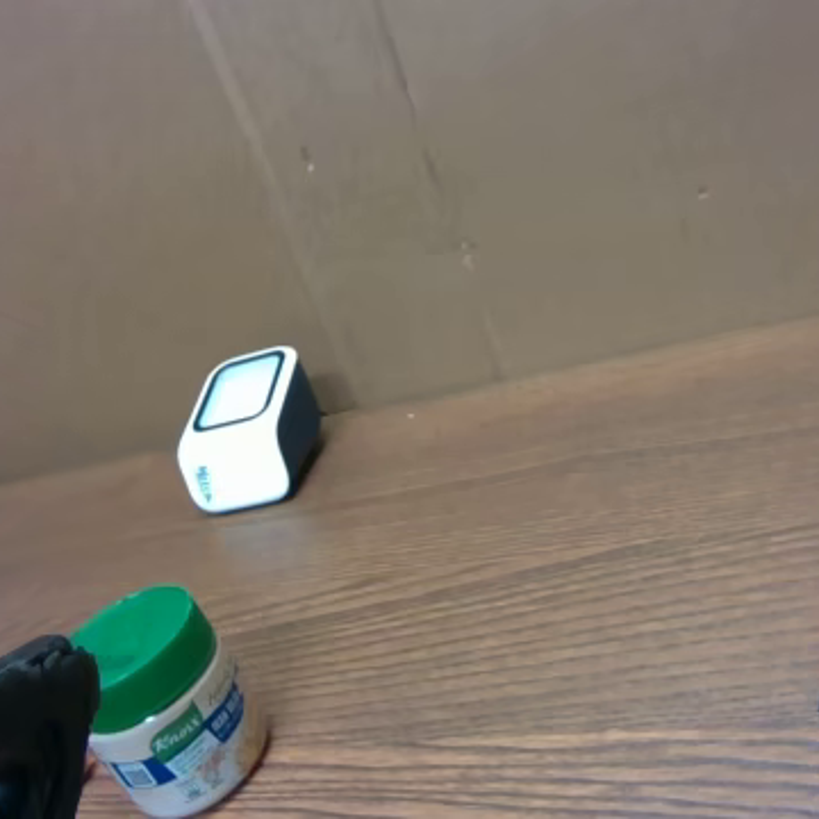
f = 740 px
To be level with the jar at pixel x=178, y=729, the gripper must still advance 15.0cm.
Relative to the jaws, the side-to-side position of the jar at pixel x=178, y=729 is 12.4cm to the left.
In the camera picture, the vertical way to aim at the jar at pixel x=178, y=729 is down.
